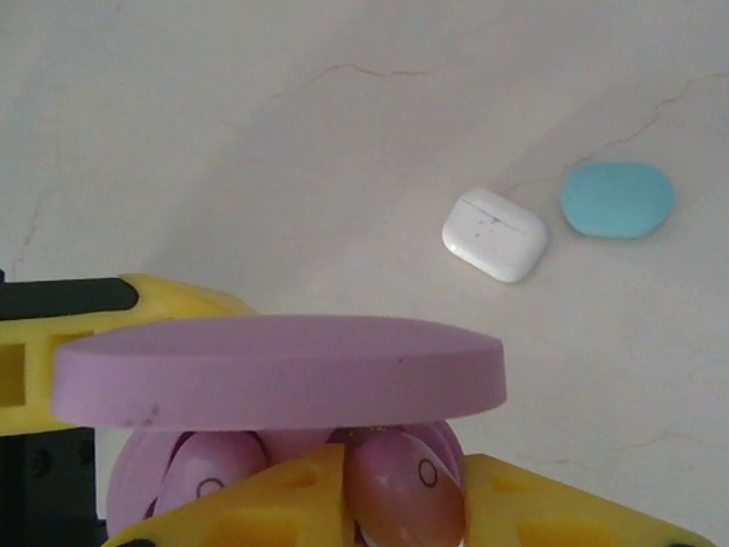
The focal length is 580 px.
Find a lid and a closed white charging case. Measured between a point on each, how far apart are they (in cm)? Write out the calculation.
Lid: at (280, 370), depth ≈ 6.1 cm
Closed white charging case: at (494, 233), depth ≈ 33.6 cm
Difference in the image plane ≈ 7.6 cm
Depth difference = 33.6 − 6.1 = 27.5 cm
Straight-line distance = √(difference in the image plane² + depth difference²) = √(7.6² + 27.5²) = 28.5 cm
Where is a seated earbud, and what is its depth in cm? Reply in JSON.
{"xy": [202, 468], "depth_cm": 8.4}
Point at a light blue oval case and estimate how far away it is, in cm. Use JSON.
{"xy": [617, 198], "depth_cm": 31.6}
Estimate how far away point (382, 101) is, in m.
0.40
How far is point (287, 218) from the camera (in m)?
0.40
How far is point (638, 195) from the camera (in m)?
0.31
